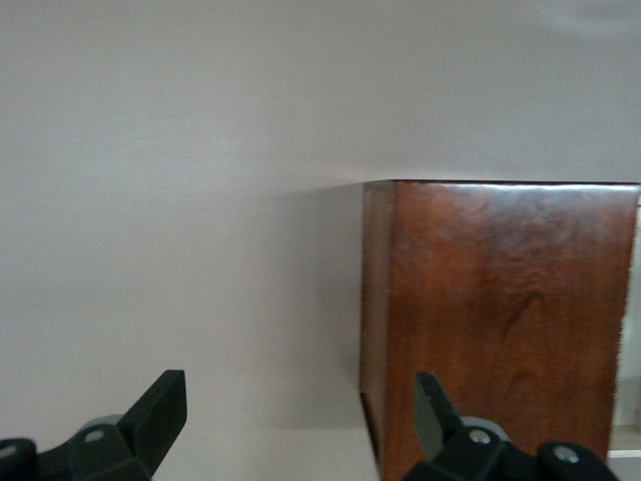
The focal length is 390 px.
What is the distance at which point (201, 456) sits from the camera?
64.9cm

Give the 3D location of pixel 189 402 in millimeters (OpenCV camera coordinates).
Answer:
(-220, 259, 635)

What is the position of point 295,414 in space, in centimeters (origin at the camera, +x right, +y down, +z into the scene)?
(-4.6, 28.2, 64.3)

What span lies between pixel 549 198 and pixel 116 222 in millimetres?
583

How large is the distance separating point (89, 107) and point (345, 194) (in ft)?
1.310

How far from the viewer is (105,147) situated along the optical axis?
576 mm

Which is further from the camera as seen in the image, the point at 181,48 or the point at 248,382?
the point at 248,382

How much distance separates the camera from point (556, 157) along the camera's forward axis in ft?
1.959

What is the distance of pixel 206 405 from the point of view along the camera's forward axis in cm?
63.7

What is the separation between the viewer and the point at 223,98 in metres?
0.571

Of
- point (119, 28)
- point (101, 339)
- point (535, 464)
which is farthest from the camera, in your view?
point (101, 339)

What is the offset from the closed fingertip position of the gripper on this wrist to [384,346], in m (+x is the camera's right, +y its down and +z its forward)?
(0.077, 0.049, 0.262)

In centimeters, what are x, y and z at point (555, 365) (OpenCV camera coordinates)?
(25.2, 13.1, 41.9)

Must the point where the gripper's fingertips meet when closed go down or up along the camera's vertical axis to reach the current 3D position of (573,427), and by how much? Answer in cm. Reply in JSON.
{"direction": "down", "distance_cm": 14.2}

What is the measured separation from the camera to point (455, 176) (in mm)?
596

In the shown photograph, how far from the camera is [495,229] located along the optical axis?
0.396 meters

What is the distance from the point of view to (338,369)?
0.634 metres

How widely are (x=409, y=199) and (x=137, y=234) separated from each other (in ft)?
1.400

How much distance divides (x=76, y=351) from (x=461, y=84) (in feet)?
2.397

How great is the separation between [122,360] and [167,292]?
0.452 feet

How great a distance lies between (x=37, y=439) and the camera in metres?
0.635

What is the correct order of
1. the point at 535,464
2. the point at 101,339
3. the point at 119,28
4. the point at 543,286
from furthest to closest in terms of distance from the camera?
the point at 101,339
the point at 119,28
the point at 543,286
the point at 535,464

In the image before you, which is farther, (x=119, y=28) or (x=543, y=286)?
(x=119, y=28)

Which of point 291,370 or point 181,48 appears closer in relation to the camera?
point 181,48

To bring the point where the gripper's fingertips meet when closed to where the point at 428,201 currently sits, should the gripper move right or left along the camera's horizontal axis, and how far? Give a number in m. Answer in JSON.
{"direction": "right", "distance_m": 0.115}

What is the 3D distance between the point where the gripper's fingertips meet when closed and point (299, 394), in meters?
0.509

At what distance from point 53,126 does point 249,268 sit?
35.7cm
